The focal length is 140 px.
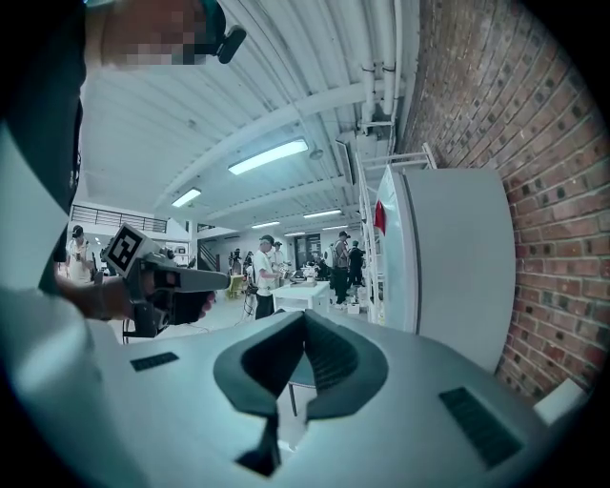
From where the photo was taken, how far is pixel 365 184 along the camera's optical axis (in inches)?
38.46

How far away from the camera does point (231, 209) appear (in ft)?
12.956

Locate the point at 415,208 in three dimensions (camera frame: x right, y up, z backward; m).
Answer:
(0.383, 0.115, -0.416)

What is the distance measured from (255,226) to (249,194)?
121.5 cm

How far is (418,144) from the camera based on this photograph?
3.334 ft

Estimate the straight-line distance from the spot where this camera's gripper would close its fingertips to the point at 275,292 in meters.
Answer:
1.837

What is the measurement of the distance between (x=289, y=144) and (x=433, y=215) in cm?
163.2

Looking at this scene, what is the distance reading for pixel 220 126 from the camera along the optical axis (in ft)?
4.608

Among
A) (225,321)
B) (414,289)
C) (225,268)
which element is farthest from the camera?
(225,268)

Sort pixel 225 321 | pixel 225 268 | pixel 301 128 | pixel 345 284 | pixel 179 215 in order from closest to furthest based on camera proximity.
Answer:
pixel 301 128 → pixel 225 321 → pixel 345 284 → pixel 179 215 → pixel 225 268

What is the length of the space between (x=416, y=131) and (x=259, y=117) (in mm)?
1737

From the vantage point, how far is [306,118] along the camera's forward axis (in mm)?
1509

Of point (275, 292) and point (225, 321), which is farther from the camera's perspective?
point (225, 321)

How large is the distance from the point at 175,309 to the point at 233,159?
266.9 cm

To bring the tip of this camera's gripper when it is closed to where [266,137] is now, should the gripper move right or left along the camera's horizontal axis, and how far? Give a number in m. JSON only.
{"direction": "left", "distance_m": 0.530}

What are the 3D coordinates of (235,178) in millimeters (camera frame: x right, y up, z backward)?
(-1394, 1300, -2670)

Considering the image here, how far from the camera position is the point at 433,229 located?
389mm

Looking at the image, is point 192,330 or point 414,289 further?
point 192,330

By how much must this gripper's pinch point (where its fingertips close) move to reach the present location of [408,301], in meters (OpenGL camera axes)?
(0.359, -0.149, -0.295)

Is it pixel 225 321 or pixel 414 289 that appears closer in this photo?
pixel 414 289

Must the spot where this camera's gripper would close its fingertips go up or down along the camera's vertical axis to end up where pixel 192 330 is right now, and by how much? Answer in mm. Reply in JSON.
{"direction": "down", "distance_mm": 1520}

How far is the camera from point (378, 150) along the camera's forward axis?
1.627 metres

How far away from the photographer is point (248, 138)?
60.09 inches

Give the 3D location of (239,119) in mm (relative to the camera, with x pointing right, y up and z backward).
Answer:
(-788, 1508, -1372)

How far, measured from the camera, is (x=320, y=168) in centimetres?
264.5

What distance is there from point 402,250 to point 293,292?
1.522 meters

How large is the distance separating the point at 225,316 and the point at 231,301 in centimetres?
110.5
